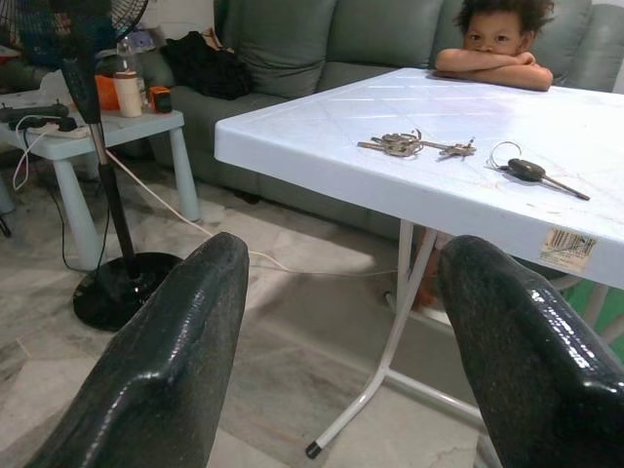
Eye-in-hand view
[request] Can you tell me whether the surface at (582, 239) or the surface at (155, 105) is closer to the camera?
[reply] The surface at (582, 239)
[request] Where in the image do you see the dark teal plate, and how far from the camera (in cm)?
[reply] I can't answer that: there isn't a dark teal plate in the photo.
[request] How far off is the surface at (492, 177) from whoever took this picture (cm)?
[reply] 39.6 centimeters
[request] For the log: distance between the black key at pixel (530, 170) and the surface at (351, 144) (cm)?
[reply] 18.6 centimeters
